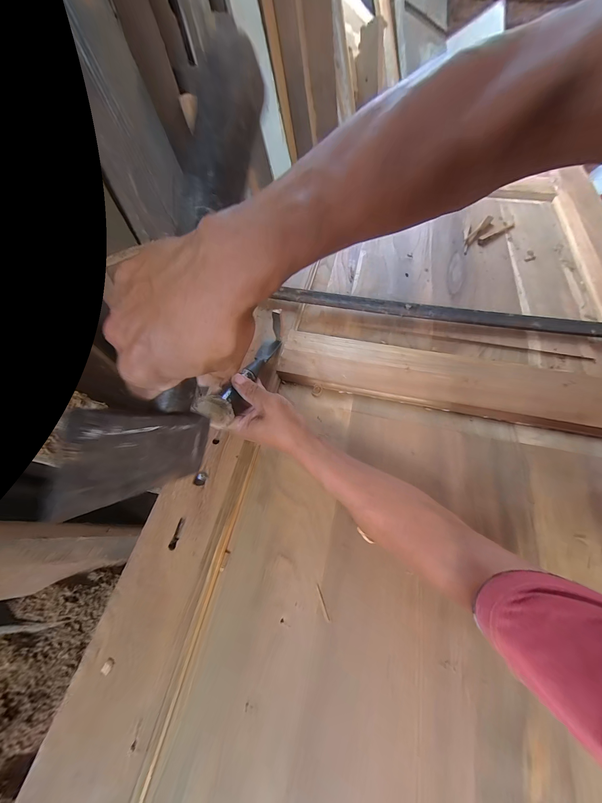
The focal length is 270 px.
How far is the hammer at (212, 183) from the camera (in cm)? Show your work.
Opposite edges: (247, 34), (63, 521)
Physical span parallel to the image plane ≈ 40.5 cm
Span in pixels = √((247 - 63)² + (521 - 34)²) = 521 px
Distance = focal length · physical span / span in pixels = 270 · 40.5 / 521 = 21.0 cm
